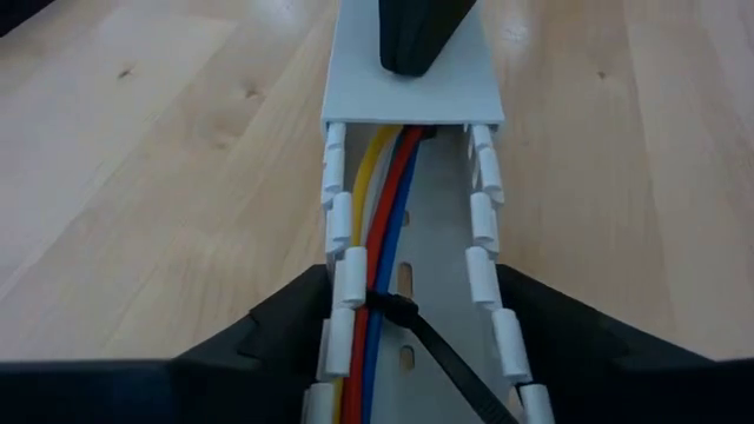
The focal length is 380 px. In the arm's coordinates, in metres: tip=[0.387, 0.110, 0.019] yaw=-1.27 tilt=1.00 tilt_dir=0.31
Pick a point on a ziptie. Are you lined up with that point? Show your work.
Ziptie: at (405, 318)
Spot straight below the gripper: (413, 296)
Offset right in the picture ≈ -0.002 m
Offset up in the picture ≈ -0.008 m
Picture right, in the arm's axes = (cos(yaw), sin(yaw)) = (cos(-1.27), sin(-1.27)) = (0.296, -0.955)
Picture up, in the arm's axes = (-sin(yaw), cos(yaw)) = (0.955, 0.296)
Move = offset right · picture right + offset up · picture up = -0.002 · (0.296, -0.955) + (-0.008) · (0.955, 0.296) = (-0.008, 0.000) m
New position = tip + move = (0.387, 0.110) + (-0.008, 0.000) = (0.379, 0.110) m
Distance to move = √((-0.008)² + 0.000²) = 0.008 m
Lined up (within 0.02 m)? 0.008 < 0.02, so yes
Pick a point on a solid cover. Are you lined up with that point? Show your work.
Solid cover: at (411, 87)
Spot straight below the gripper: (413, 296)
Offset right in the picture ≈ 0.000 m
Offset up in the picture ≈ 0.043 m
Picture right, in the arm's axes = (cos(yaw), sin(yaw)) = (cos(-1.27), sin(-1.27)) = (0.296, -0.955)
Picture up, in the arm's axes = (-sin(yaw), cos(yaw)) = (0.955, 0.296)
Move = offset right · picture right + offset up · picture up = 0.000 · (0.296, -0.955) + 0.043 · (0.955, 0.296) = (0.041, 0.013) m
New position = tip + move = (0.387, 0.110) + (0.041, 0.013) = (0.428, 0.123) m
Distance to move = √(0.041² + 0.013²) = 0.043 m
Lined up (within 0.02 m)? 0.043 ≥ 0.02, so no
